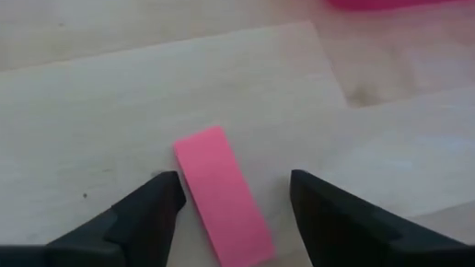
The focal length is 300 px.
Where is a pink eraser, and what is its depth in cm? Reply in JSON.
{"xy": [237, 227], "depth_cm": 9.2}
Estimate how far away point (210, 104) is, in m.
0.109
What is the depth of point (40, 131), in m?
0.104
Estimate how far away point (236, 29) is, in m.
0.118
